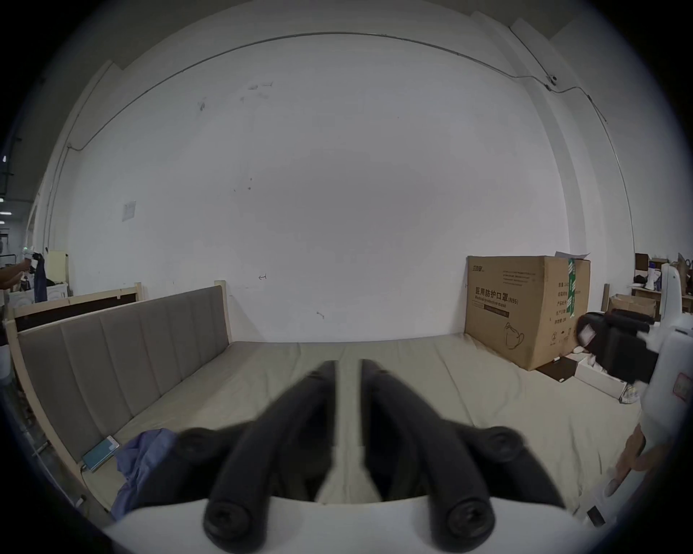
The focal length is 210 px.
- Given pixel [392, 124] and pixel [204, 403], return the one farther from the camera. Format: JSON
- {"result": "pixel [392, 124]"}
- Is pixel [221, 317] more distant from the camera than 0.5 m? Format: JSON
- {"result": true}
- Compute the norm of the vector from pixel [470, 246] to pixel [191, 340]. Answer in metres. Format: JSON
- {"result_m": 1.637}
